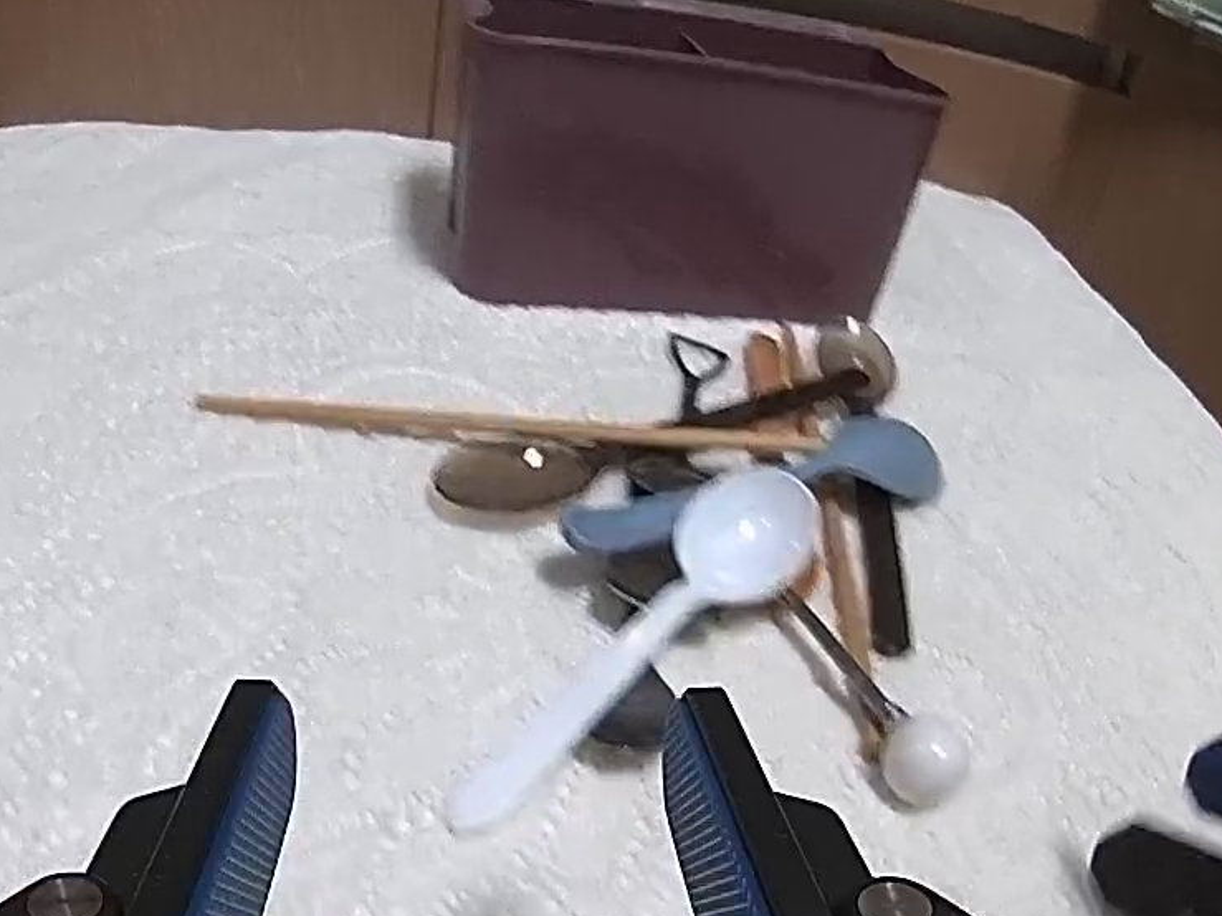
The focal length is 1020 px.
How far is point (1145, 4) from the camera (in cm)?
49.2
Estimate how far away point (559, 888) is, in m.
0.196
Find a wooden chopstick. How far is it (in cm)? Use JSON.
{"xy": [447, 424], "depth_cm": 31.7}
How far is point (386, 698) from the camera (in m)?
0.233
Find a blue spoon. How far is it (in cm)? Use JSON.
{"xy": [868, 447], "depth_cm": 30.4}
